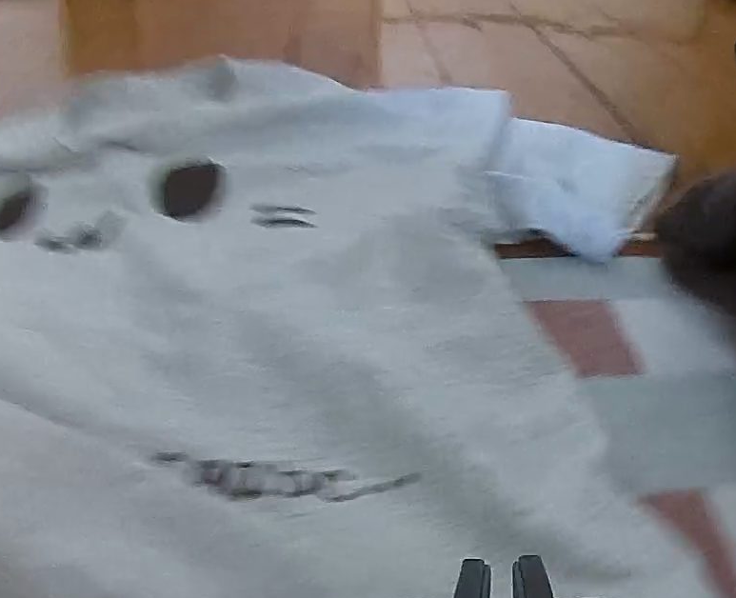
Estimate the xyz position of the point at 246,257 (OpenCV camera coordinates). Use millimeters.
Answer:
(-63, -22, 368)

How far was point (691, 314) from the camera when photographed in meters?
0.322

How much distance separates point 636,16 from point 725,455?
32.46 inches

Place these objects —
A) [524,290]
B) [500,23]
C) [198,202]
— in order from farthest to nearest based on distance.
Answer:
[500,23] > [198,202] > [524,290]

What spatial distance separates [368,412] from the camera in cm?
27.7

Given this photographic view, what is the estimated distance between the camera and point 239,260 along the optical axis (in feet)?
1.202

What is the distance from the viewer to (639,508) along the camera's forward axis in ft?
0.777

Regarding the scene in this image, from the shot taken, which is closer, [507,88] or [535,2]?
[507,88]

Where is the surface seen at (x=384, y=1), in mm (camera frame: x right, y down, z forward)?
(8, -380, 857)

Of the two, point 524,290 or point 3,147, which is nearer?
point 524,290

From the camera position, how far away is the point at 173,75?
57.5cm

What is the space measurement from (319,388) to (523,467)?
8.9 cm

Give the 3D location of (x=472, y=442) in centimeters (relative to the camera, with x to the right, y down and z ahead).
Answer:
(3.9, 5.4, 26.2)

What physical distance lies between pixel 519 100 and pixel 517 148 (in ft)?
0.393

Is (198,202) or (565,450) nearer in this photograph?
(565,450)

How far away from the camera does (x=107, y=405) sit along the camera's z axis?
28.3cm

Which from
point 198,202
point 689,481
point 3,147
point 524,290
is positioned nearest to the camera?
point 689,481

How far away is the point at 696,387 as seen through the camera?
0.285m

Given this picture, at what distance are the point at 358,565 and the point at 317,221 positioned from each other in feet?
0.709

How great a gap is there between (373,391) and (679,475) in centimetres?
12.6

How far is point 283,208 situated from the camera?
0.408 meters

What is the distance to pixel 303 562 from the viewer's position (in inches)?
8.84

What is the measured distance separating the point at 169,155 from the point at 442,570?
1.168 feet
